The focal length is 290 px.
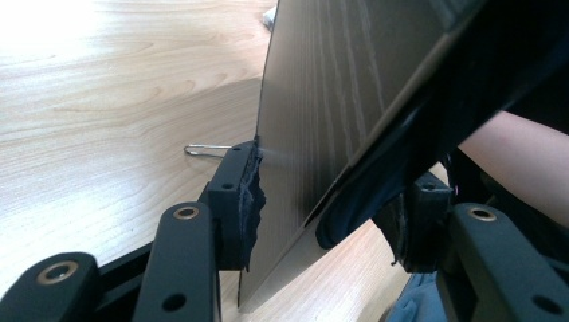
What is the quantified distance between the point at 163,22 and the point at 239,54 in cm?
10.3

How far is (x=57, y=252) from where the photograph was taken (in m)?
0.208

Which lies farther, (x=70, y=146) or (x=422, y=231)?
(x=70, y=146)

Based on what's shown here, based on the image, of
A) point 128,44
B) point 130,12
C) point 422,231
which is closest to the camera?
point 422,231

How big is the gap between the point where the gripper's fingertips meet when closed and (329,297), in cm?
23.5

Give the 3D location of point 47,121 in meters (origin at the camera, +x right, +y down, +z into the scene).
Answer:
(-0.200, -0.033, 0.243)

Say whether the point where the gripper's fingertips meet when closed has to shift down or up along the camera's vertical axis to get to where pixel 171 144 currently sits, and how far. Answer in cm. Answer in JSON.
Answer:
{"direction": "up", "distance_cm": 2.4}

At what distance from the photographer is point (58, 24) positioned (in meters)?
0.289

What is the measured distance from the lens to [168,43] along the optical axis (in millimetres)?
351

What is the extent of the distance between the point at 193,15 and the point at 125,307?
1.377 ft

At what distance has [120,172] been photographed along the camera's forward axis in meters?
0.254

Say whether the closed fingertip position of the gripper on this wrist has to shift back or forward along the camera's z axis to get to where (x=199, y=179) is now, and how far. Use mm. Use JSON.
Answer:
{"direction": "forward", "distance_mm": 176}

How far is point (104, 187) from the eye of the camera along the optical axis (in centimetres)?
24.2

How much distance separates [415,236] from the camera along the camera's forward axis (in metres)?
0.080

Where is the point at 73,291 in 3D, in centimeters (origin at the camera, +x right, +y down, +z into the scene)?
(-3.7, 2.3, 5.1)

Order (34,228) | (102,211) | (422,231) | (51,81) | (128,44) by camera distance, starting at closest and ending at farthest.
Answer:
1. (422,231)
2. (34,228)
3. (102,211)
4. (51,81)
5. (128,44)

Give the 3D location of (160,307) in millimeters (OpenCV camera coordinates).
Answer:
(-20, 24, 47)

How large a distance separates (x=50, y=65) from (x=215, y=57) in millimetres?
178

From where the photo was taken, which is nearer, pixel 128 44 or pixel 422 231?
pixel 422 231

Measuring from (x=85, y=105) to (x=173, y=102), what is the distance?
3.21 inches

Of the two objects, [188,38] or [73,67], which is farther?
[188,38]

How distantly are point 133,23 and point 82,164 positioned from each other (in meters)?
0.190

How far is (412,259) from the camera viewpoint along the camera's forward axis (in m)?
0.082

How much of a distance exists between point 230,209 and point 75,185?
21.7 cm

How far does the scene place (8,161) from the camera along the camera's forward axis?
21.7cm

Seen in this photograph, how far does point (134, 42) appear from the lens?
32.7 centimetres

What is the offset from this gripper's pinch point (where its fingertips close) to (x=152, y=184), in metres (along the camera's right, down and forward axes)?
(-0.130, 0.014, 0.150)
